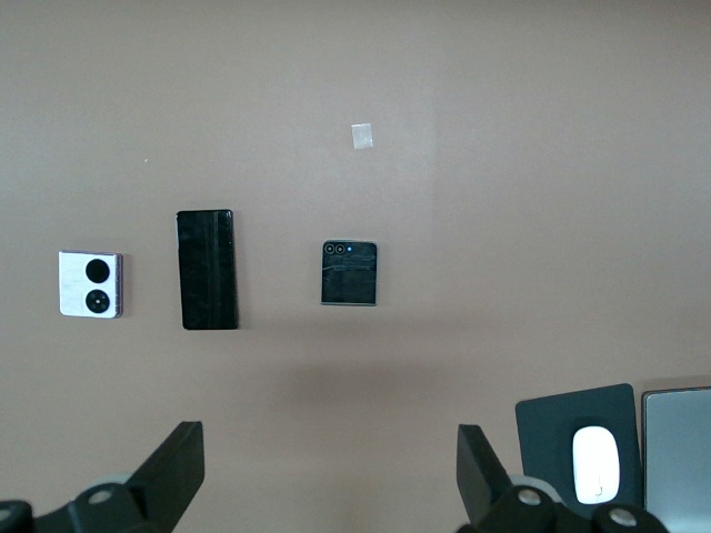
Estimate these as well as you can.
What's the 3D distance the spot at pixel (334, 156) to the spot at pixel (267, 394)? A rough figure will do. Say it as you would aloud.
Answer:
Thirteen inches.
Distance of the spot at pixel (437, 86) relative to the spot at pixel (619, 77)? A rough figure will do. Say it as you would aloud.
Answer:
Nine inches.
Please estimate how far the spot at pixel (241, 473) lies from the spot at pixel (161, 462). A rough figure will do. Say it as you would aloud.
Answer:
Twenty-one inches.
